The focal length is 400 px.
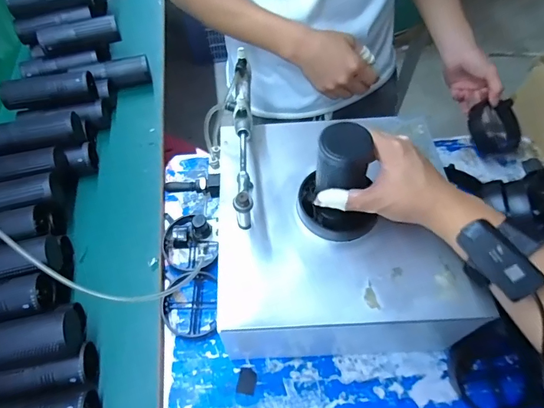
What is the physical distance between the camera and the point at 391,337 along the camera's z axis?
0.578 metres

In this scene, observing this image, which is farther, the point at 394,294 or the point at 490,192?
the point at 490,192

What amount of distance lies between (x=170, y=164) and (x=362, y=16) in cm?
41.8

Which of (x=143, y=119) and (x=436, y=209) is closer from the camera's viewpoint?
(x=436, y=209)

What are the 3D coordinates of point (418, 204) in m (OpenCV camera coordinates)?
(0.150, 0.000, 0.416)

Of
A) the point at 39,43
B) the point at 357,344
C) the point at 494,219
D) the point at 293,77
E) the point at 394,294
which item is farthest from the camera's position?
the point at 39,43

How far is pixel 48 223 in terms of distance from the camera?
0.599 m

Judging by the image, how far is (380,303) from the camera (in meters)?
0.446

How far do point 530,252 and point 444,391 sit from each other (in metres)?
0.271

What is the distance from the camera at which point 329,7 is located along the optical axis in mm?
586

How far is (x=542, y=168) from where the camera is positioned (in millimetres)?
733

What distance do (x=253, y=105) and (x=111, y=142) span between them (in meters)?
0.294

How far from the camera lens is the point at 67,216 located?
25.83 inches

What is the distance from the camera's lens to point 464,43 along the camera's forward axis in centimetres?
69.5

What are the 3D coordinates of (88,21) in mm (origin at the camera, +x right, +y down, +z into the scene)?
(-389, -386, 815)

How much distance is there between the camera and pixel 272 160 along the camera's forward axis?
21.83 inches

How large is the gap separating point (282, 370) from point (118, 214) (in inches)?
14.75

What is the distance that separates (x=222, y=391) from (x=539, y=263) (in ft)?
1.330

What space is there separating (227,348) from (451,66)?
60.5 cm

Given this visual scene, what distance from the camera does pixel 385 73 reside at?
30.24 inches

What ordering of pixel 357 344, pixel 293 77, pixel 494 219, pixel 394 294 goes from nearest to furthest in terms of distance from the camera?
pixel 494 219, pixel 394 294, pixel 357 344, pixel 293 77

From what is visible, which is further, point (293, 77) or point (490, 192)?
point (293, 77)

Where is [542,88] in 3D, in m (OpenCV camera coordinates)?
(0.493, -0.211, 0.757)
